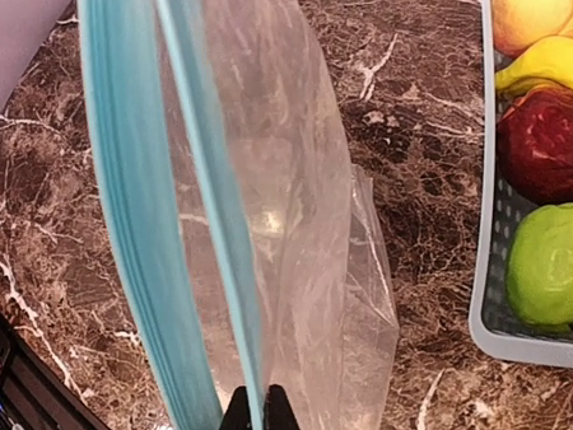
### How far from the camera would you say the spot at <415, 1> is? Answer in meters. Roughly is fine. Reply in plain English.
In this image, the depth of the spot at <415, 1> is roughly 0.34 meters.

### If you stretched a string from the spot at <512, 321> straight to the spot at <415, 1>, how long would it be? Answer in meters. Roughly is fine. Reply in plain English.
The straight-line distance between the spot at <512, 321> and the spot at <415, 1> is 0.27 meters.

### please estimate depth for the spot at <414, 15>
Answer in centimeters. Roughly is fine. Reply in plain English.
Relative to the camera, the spot at <414, 15> sits at a depth of 34 centimeters.

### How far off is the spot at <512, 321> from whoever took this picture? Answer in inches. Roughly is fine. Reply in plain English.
The spot at <512, 321> sits 10 inches from the camera.

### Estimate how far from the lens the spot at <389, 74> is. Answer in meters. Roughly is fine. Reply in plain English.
In this image, the depth of the spot at <389, 74> is roughly 0.33 meters.

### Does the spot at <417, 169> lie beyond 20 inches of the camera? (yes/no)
no

